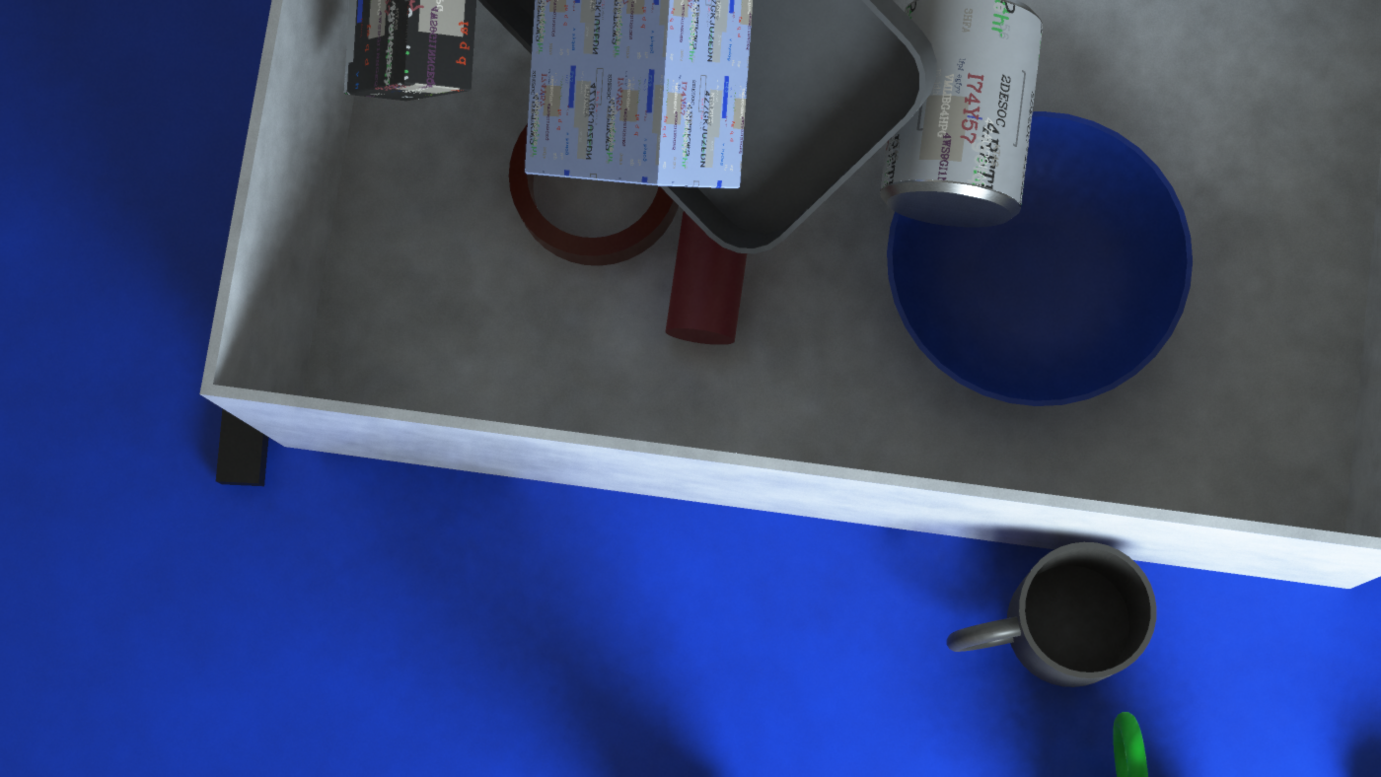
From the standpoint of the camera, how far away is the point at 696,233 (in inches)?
48.86

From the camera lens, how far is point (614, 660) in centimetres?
124.2

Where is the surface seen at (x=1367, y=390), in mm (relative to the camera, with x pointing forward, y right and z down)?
(1212, 368, 1)

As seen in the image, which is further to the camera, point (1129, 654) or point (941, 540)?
point (941, 540)

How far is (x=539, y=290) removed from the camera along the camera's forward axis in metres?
1.280

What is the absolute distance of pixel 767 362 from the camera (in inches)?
49.73

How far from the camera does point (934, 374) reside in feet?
4.118

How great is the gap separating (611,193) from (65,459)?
1.146 ft

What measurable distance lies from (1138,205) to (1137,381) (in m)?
0.098

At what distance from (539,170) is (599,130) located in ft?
0.146

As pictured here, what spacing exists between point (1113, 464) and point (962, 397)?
0.091 metres

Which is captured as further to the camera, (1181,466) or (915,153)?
(1181,466)

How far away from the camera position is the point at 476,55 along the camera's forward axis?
1.308 metres

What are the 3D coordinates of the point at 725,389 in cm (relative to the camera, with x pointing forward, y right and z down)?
(126.2, 2.0, 0.1)

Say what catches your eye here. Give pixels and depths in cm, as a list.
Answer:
- can (968,115): 114.7 cm
- cylinder (704,288): 123.3 cm

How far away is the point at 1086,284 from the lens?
1254mm

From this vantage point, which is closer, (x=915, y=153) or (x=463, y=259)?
(x=915, y=153)

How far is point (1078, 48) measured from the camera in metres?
1.283
